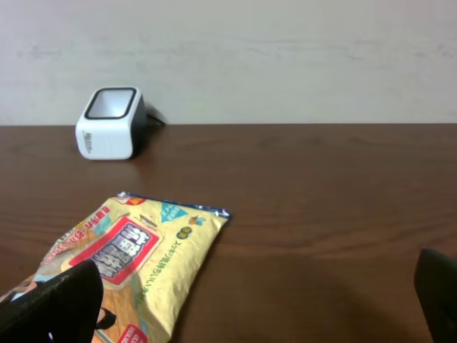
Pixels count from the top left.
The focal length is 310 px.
Q: Tell me whether the yellow snack bag near (x=144, y=237) is left or right of the end effector.
A: left
Q: Does the TCP fall short of the yellow snack bag near (x=144, y=237) after 39 centimetres along its heading? (yes/no)
A: No.
